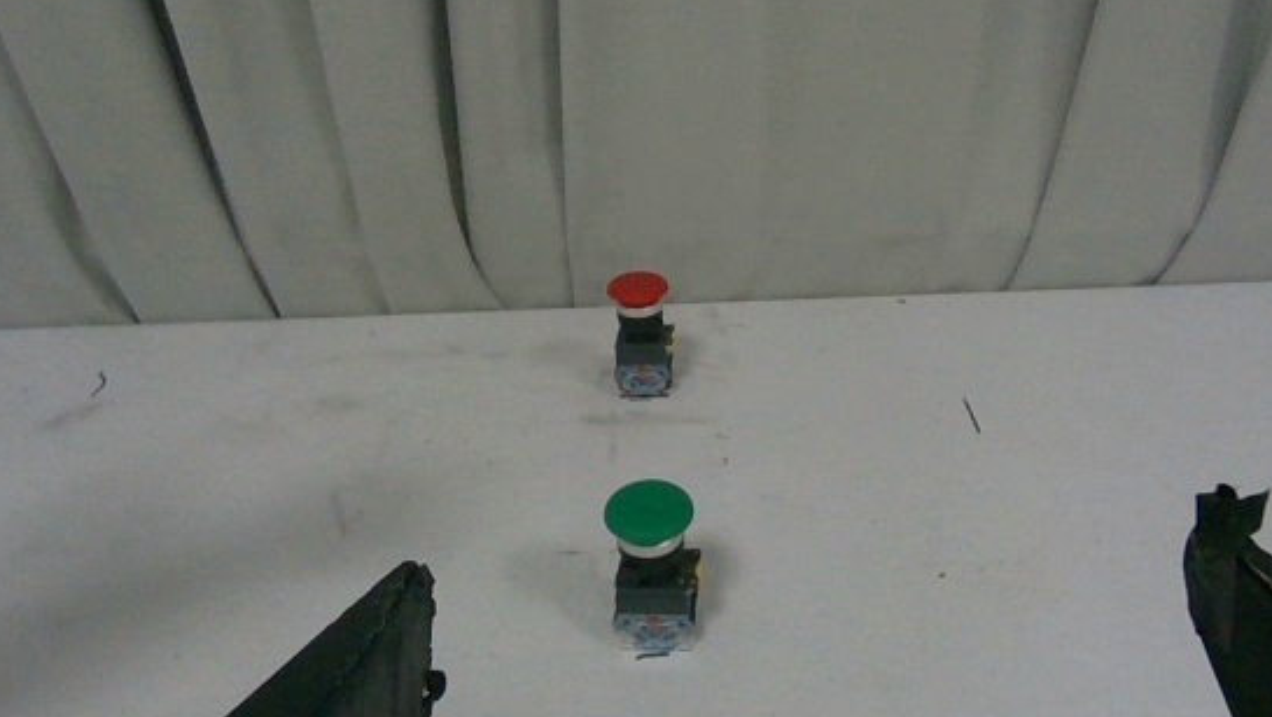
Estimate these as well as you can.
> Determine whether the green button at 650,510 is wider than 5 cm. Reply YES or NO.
NO.
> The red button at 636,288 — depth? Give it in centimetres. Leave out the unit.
57.9
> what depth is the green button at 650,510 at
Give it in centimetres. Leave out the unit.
40.3
